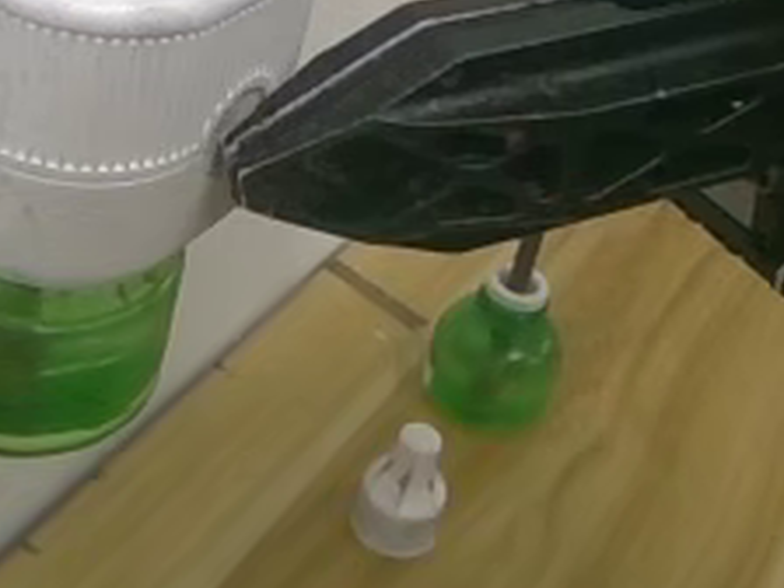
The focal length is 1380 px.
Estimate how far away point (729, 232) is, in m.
0.18
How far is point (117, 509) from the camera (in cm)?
40.4
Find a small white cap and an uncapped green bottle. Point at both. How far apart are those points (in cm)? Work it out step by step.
Small white cap: pixel (397, 495), depth ≈ 39.4 cm
Uncapped green bottle: pixel (491, 362), depth ≈ 43.2 cm
Offset across the image ≈ 4.5 cm
Depth offset = 43.2 − 39.4 = 3.8 cm
Distance = √(offset across the image² + depth offset²) = √(4.5² + 3.8²) = 5.9 cm
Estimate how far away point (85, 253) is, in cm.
15.6
